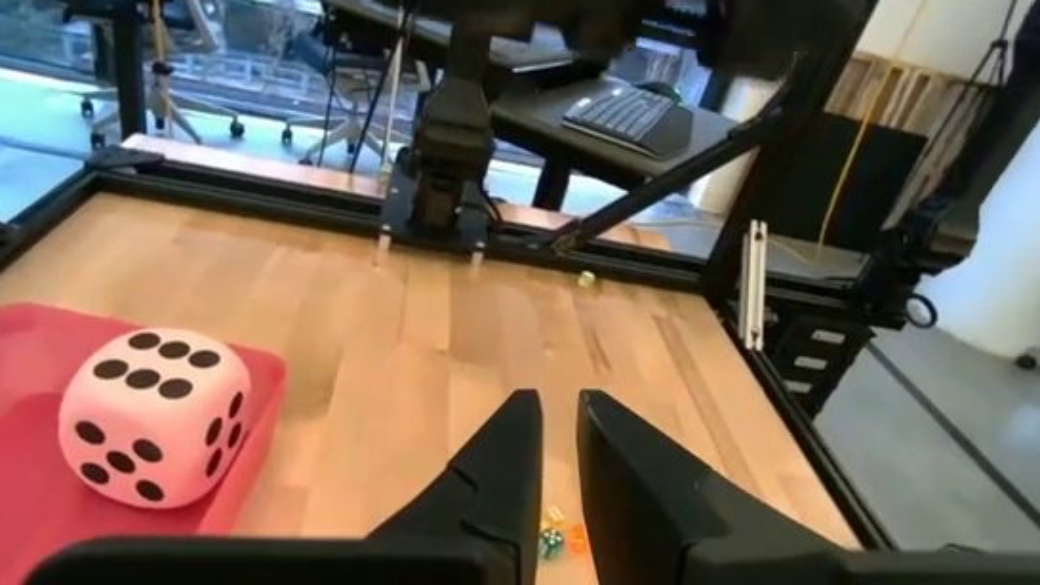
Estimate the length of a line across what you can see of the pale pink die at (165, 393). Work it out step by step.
Actual size ~ 10.5 cm
Edge pixels: (113, 498), (196, 332)
Apparent size = sqrt((196 - 113)**2 + (498 - 332)**2) = 186 px
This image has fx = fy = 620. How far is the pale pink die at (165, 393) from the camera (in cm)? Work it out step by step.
Distance = focal length * actual size / apparent size = 620 * 10.5 / 186 = 35.0 cm
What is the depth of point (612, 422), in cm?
9.1
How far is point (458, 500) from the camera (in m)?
0.066
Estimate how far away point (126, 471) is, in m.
0.344
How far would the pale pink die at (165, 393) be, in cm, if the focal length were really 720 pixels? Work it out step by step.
Distance = focal length * actual size / apparent size = 720 * 10.5 / 186 = 40.6 cm
